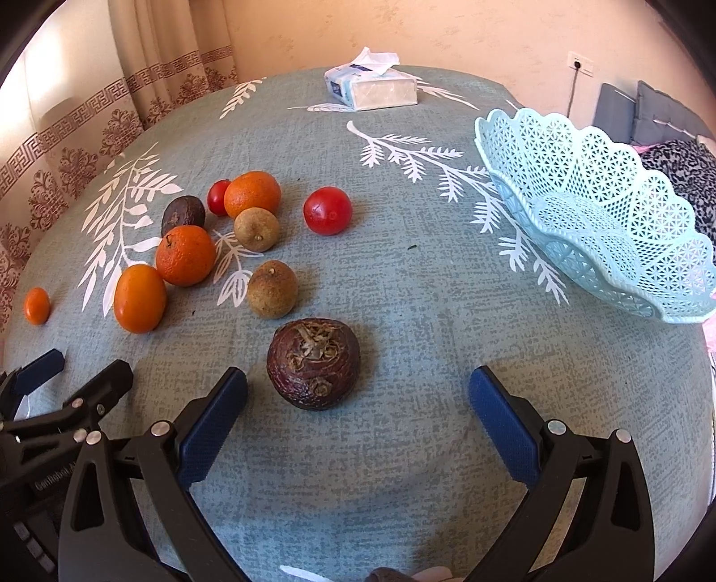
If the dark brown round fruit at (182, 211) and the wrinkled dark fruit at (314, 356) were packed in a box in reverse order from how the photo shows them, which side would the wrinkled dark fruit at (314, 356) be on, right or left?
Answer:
left
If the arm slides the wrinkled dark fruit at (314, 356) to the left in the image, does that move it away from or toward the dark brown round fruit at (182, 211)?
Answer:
toward
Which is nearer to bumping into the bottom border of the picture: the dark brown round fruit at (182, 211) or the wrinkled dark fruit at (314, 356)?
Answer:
the wrinkled dark fruit
